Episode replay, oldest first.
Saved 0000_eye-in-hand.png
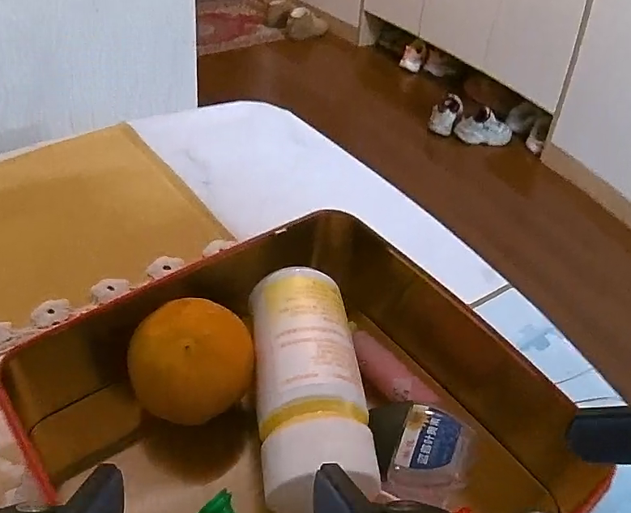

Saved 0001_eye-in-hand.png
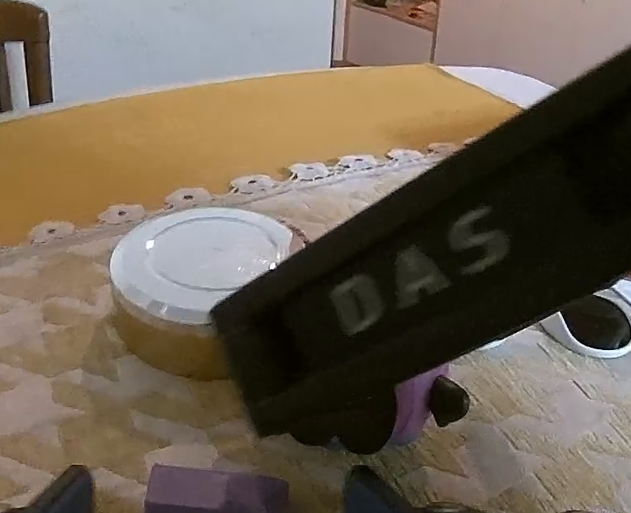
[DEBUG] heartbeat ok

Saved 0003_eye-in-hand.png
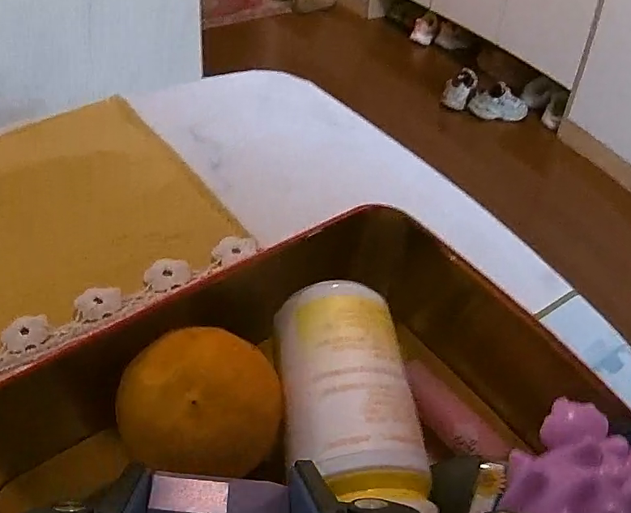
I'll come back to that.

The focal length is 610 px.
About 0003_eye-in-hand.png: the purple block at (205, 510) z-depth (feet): 0.4
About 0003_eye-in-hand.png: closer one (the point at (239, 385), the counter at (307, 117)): point at (239, 385)
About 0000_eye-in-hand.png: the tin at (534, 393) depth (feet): 0.8
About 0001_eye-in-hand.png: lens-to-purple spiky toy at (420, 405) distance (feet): 0.5
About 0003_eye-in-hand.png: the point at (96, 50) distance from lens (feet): 3.4
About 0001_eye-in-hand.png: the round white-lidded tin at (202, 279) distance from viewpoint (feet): 0.7
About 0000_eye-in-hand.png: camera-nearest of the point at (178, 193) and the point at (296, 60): point at (178, 193)
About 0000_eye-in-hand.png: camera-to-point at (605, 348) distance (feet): 4.6
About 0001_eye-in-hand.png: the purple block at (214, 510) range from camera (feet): 0.4
